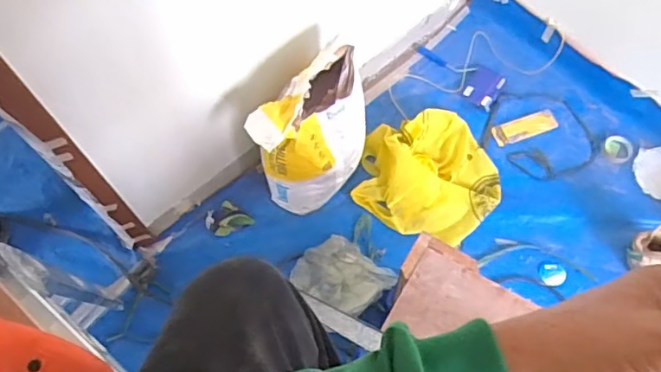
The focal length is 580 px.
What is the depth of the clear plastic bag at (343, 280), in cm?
155.2
